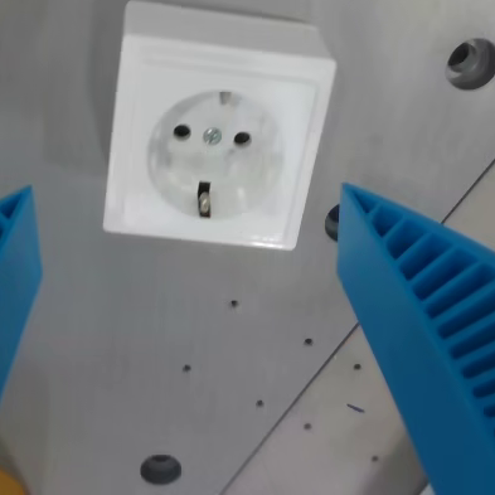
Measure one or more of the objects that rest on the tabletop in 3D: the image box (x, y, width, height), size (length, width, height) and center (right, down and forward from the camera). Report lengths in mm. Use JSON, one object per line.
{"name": "white power socket", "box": [103, 1, 232, 248], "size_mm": [62, 60, 51], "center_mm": [-12, -41, 241]}

